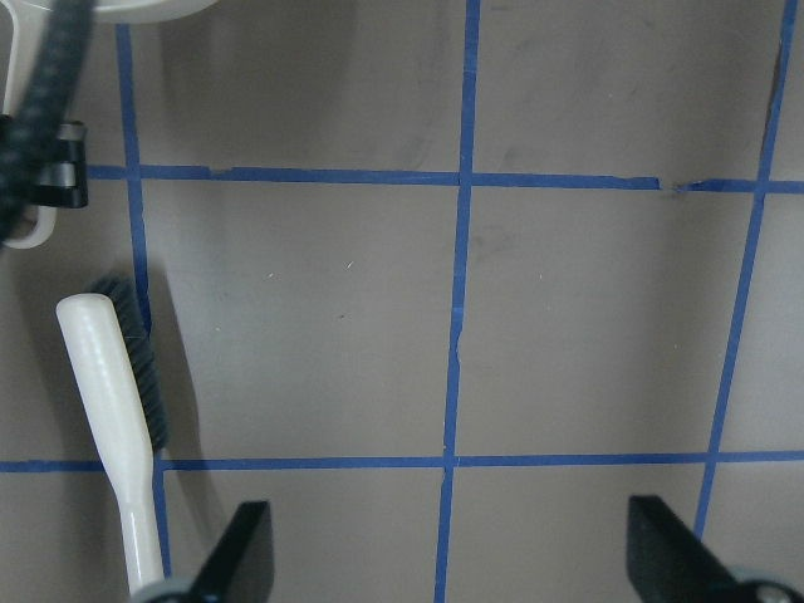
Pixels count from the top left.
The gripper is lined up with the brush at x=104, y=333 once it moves twenty-two centimetres to the left and two centimetres up.
